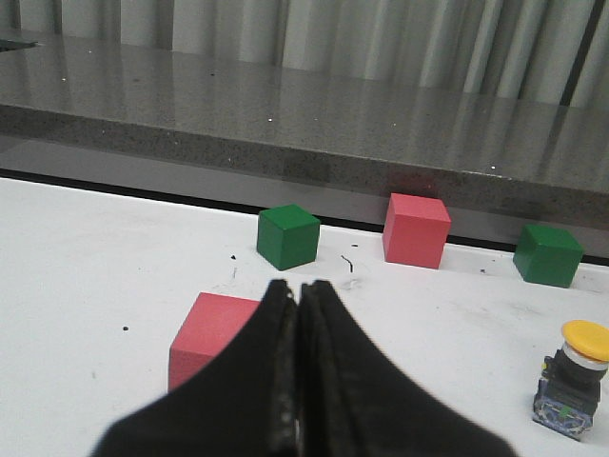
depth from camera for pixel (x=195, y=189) Looks like 589 mm.
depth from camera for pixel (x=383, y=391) Looks like 71 mm.
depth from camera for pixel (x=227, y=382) Looks like 71 mm.
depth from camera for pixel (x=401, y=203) Looks like 521 mm.
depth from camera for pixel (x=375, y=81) Looks like 1087 mm.
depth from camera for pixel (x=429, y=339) Looks like 406 mm.
